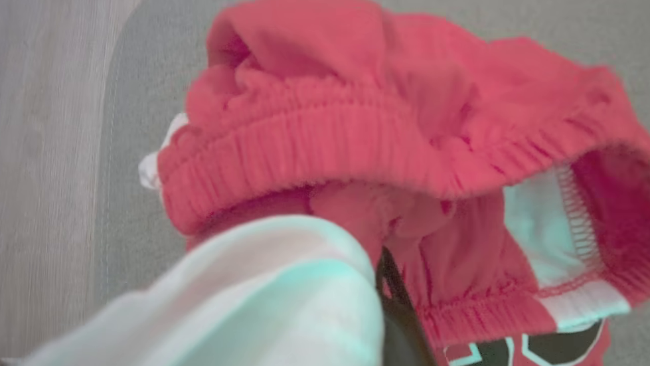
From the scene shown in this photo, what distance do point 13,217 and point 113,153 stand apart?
487 mm

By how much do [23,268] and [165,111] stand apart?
492 mm

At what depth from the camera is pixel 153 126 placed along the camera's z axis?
25.3cm

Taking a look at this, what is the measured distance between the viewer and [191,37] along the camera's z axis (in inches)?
11.37

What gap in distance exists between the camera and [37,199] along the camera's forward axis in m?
0.589

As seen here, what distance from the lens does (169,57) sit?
0.925 ft

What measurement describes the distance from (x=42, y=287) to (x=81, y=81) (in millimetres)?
387

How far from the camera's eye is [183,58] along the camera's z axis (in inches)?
10.96

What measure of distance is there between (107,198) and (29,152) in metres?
0.535

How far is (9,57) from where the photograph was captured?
2.308 feet

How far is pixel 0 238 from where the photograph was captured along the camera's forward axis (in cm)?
56.1

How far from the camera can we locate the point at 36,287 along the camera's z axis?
0.533m

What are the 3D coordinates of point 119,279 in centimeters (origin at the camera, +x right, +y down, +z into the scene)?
(-12.9, 6.2, 21.7)

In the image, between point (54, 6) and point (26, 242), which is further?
point (54, 6)

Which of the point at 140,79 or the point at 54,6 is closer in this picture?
the point at 140,79

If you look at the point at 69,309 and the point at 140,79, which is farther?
the point at 69,309

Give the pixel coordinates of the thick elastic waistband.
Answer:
[348, 157]

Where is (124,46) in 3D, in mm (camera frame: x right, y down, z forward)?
(-167, -114, 300)
